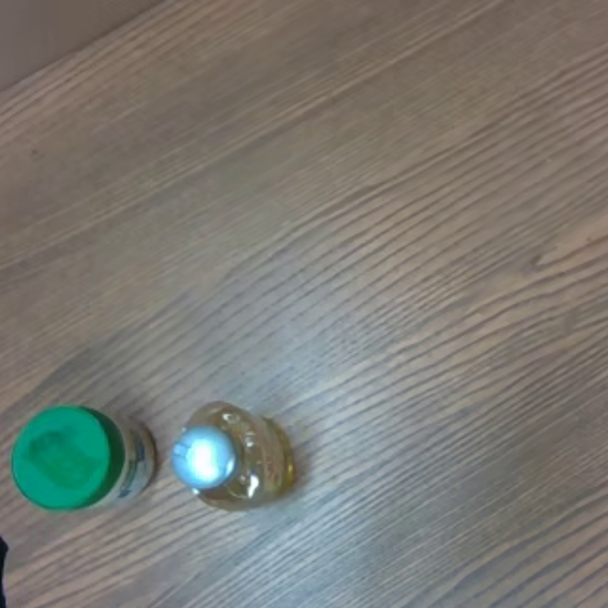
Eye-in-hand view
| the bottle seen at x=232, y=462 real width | 2.4 inches |
